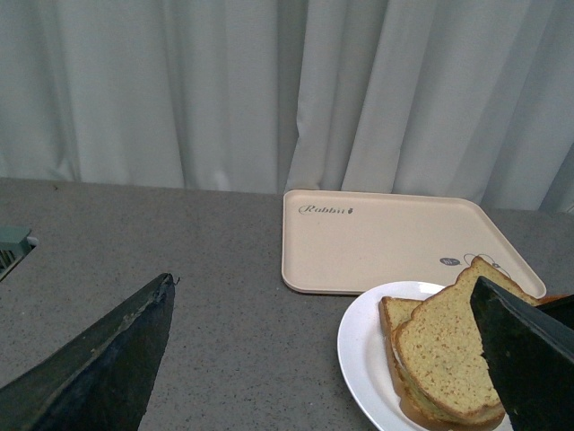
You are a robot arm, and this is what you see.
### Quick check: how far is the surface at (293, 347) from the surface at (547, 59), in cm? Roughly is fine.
61 cm.

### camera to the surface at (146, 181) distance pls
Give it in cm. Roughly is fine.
70 cm.

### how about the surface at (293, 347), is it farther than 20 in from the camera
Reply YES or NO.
NO.

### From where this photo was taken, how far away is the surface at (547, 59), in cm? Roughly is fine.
58 cm.

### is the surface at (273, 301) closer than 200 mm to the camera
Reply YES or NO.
NO.

